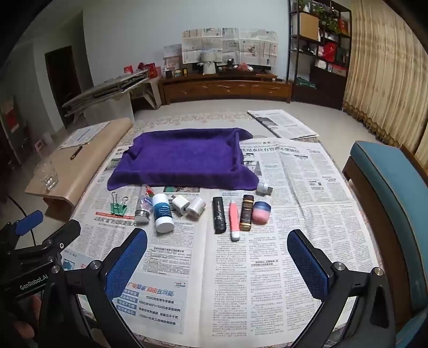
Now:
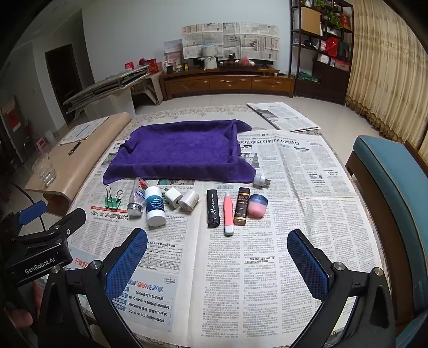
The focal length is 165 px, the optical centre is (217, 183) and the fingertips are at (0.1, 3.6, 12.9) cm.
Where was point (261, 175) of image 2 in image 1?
[264, 183]
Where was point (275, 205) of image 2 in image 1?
[277, 211]
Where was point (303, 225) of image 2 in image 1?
[304, 230]
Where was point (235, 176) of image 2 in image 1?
[239, 183]
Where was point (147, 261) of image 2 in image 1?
[157, 267]
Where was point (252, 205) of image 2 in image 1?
[256, 211]
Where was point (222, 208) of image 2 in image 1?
[227, 215]
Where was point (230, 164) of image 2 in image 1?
[234, 172]
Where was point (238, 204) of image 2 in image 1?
[243, 211]
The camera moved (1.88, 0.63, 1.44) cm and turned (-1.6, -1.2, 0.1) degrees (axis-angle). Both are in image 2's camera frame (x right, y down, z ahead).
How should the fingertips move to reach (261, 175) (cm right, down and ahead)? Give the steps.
In image 1: (264, 183)
Lens distortion: small
With the camera's turn undone = (264, 183) rotated by (1.6, 1.2, -0.1) degrees = (268, 178)
Shift in x = 268 - 261 = 7 px, too small to triangulate
Depth ≈ 33.2 cm
Right of the camera ≈ 9.2 cm
Down from the camera ≈ -1.6 cm
From the fingertips = (right, down, depth) - fingertips = (9.2, -1.6, 33.2) - (0.1, 3.6, 12.9) = (9.1, -5.2, 20.3) cm
If I closed now, would that point be between the fingertips? no
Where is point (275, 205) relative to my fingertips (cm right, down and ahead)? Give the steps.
In image 1: (277, 211)
Lens distortion: small
With the camera's turn undone = (277, 211) rotated by (1.6, 1.2, -0.1) degrees = (281, 206)
Shift in x = 281 - 275 = 6 px, too small to triangulate
Depth ≈ 30.7 cm
Right of the camera ≈ 11.4 cm
Down from the camera ≈ 4.3 cm
From the fingertips = (right, down, depth) - fingertips = (11.4, 4.3, 30.7) - (0.1, 3.6, 12.9) = (11.3, 0.7, 17.8) cm
If I closed now, would that point be between the fingertips? no
